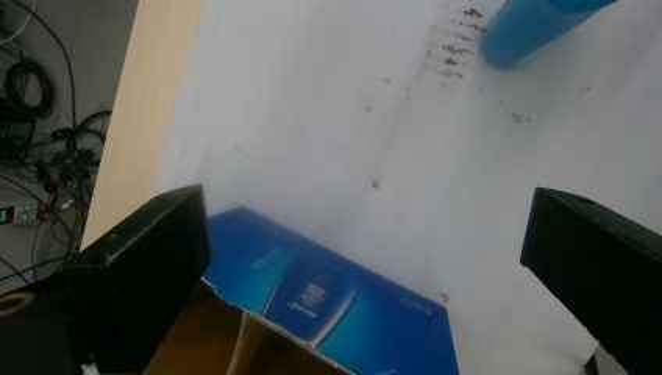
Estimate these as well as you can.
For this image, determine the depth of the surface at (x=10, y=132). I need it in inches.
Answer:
49.4
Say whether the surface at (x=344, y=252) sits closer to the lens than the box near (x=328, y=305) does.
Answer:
No.
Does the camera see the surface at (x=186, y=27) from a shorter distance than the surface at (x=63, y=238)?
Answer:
Yes.
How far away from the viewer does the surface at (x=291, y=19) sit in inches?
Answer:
13.4
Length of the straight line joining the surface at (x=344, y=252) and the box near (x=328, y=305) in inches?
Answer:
4.2
